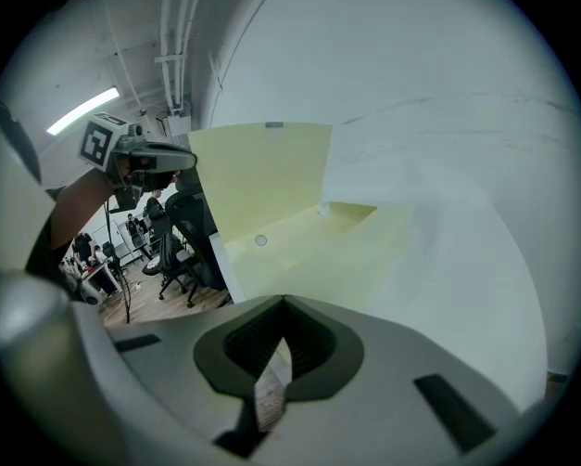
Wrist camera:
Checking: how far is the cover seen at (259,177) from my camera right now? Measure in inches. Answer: Its depth is about 10.7in.
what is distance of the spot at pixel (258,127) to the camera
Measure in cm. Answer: I'd say 21.6cm.
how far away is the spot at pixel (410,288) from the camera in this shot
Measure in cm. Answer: Close to 14.6cm.
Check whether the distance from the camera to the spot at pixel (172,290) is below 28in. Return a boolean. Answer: false
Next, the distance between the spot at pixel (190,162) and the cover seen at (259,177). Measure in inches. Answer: ~5.3in
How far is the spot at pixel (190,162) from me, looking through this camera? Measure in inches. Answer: It's 7.2in away.
